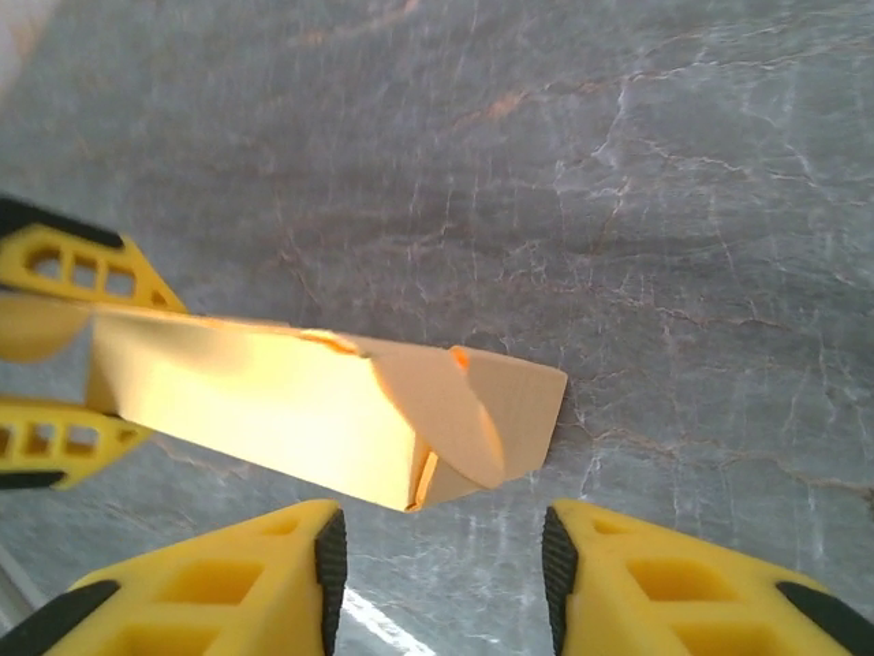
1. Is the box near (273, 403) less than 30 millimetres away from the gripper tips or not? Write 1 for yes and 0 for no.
0
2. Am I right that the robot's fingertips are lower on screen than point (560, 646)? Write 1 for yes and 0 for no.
0
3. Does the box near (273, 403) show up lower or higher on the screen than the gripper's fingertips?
higher
